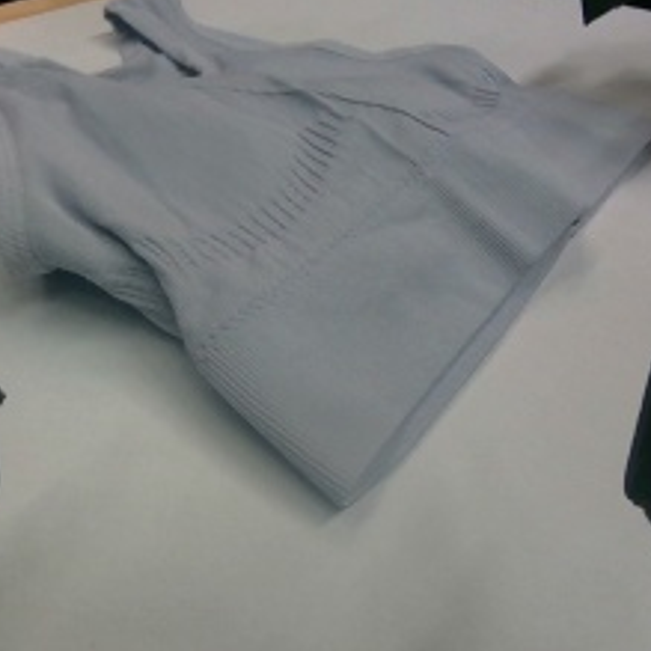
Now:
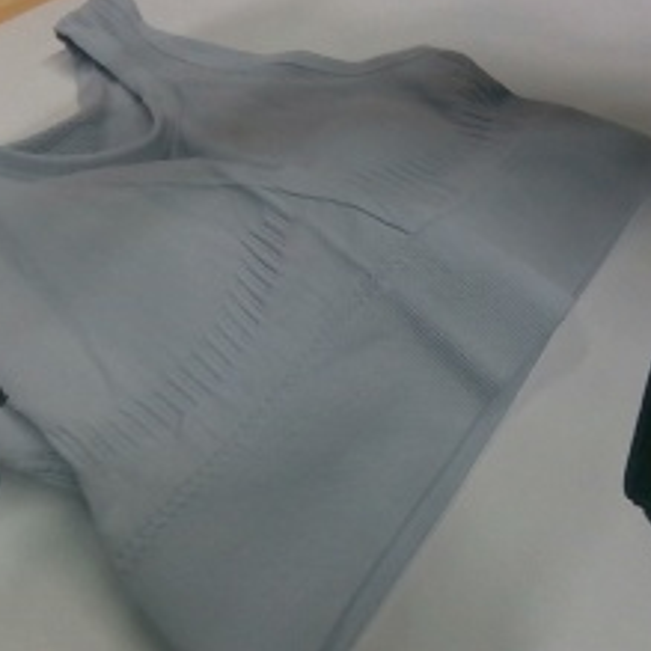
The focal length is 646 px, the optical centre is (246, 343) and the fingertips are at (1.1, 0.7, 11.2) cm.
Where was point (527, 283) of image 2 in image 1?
[552, 183]
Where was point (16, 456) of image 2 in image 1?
[100, 267]
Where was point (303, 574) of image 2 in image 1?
[367, 385]
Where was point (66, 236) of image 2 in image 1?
[143, 114]
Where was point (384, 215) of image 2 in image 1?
[425, 122]
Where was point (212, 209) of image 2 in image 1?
[272, 110]
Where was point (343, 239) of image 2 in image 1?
[391, 135]
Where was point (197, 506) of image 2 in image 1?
[273, 314]
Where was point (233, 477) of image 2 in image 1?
[303, 297]
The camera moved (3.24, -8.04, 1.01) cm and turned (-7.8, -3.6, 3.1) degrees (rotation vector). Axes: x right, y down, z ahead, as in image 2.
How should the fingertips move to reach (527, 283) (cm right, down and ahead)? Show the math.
In image 1: (552, 183)
Lens distortion: small
Without the rotation = (552, 183) rotated by (7.8, 3.6, -3.1) degrees = (607, 59)
Shift in y = 59 − 283 = -224 px
Pixels from centre = 59 − 343 = -284 px
Depth = (focal length × move down − pixels from centre × move ahead) ÷ shift = (646 × (-8.04) − (-284) × 1.01) ÷ (-224) = (-5193.84 − (-286.84)) ÷ (-224) = -4907 ÷ (-224) = 21.9 cm
Right of the camera = (x − centre x) × depth ÷ focal length = (527 − 246) × 21.9 ÷ 646 = 9.5 cm
Down from the camera = (y − centre y) × depth ÷ focal length = (283 − 343) × 21.9 ÷ 646 = -2.0 cm
Offset = (right, down, depth) − fingertips = (9.5, -2.0, 21.9) − (1.1, 0.7, 11.2) = (8.4, -2.7, 10.7) cm
Between the fingers? no
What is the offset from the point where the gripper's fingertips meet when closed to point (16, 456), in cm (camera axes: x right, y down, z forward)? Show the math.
In image 1: (100, 267)
Lens distortion: small
Without the rotation = (100, 267) rotated by (7.8, 3.6, -3.1) degrees = (133, 184)
Shift in y = 184 − 456 = -272 px
Pixels from centre = 184 − 343 = -159 px
Depth = (focal length × move down − pixels from centre × move ahead) ÷ shift = (646 × (-8.04) − (-159) × 1.01) ÷ (-272) = (-5193.84 − (-160.59)) ÷ (-272) = -5033.25 ÷ (-272) = 18.5 cm
Right of the camera = (x − centre x) × depth ÷ focal length = (16 − 246) × 18.5 ÷ 646 = -6.6 cm
Down from the camera = (y − centre y) × depth ÷ focal length = (456 − 343) × 18.5 ÷ 646 = 3.2 cm
Offset = (right, down, depth) − fingertips = (-6.6, 3.2, 18.5) − (1.1, 0.7, 11.2) = (-7.7, 2.5, 7.3) cm
Between the fingers? no
